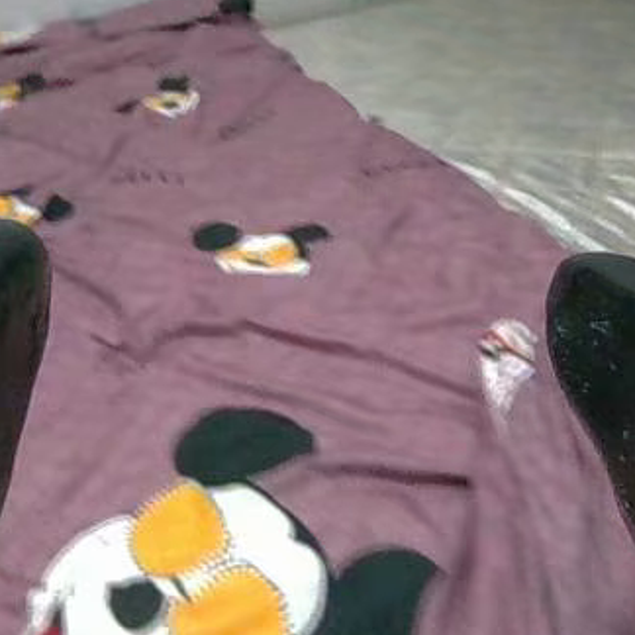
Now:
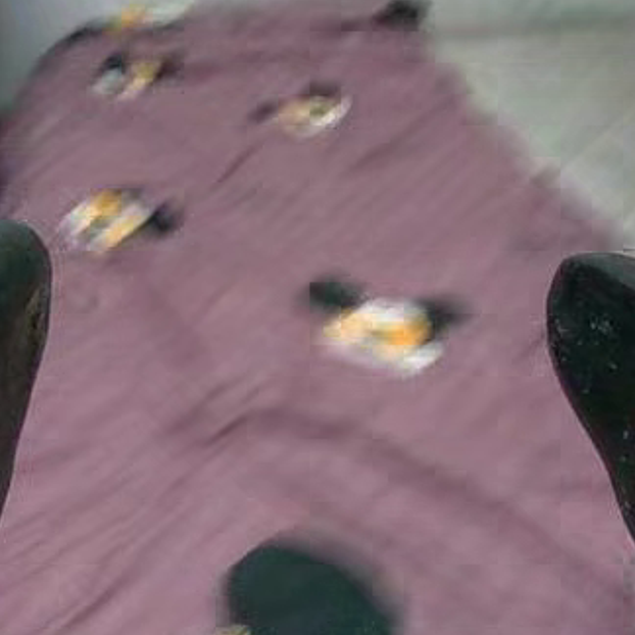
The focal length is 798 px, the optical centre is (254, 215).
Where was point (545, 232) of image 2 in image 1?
[381, 163]
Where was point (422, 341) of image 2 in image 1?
[296, 257]
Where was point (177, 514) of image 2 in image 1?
[121, 416]
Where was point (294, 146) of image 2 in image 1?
[159, 132]
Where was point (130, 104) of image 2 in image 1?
[1, 121]
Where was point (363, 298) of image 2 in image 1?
[242, 235]
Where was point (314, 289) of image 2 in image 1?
[199, 236]
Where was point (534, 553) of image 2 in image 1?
[401, 379]
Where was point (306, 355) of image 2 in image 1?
[203, 285]
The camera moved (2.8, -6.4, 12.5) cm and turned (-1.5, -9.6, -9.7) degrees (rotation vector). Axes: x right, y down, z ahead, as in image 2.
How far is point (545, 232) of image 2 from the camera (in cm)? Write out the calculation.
Match in image 1: (381, 163)
Lens distortion: small
Without the rotation = (381, 163) rotated by (1.5, 9.6, 9.7) degrees = (532, 174)
Shift in y = 174 - 232 = -58 px
Pixels from centre = 174 - 215 = -41 px
Depth = (focal length × move down - pixels from centre × move ahead) / shift = (798 × (-6.4) - (-41) × 12.5) / (-58) = (-5107.2 - (-512.5)) / (-58) = -4594.7 / (-58) = 79.2 cm
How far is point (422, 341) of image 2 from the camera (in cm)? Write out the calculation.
Match in image 1: (296, 257)
Lens distortion: small
Without the rotation = (296, 257) rotated by (1.5, 9.6, 9.7) degrees = (426, 255)
Shift in y = 255 - 341 = -86 px
Pixels from centre = 255 - 215 = 40 px
Depth = (focal length × move down - pixels from centre × move ahead) / shift = (798 × (-6.4) - 40 × 12.5) / (-86) = (-5107.2 - 500) / (-86) = -5607.2 / (-86) = 65.2 cm
